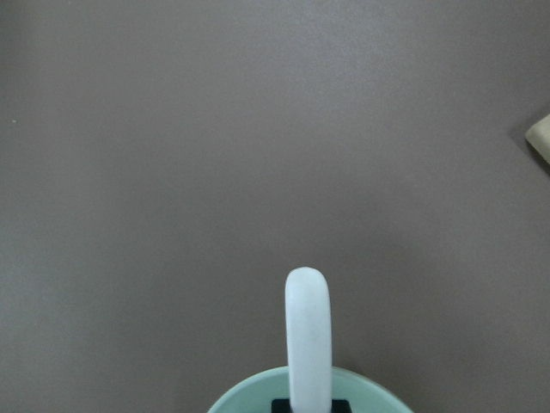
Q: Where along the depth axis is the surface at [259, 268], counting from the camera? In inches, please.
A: 10 in
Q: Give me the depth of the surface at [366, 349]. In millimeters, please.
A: 234 mm
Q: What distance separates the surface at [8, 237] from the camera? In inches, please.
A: 13 in
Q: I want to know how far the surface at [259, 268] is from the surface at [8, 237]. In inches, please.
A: 9 in
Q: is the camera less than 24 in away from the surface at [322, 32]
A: yes
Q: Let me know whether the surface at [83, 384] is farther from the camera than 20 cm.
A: yes
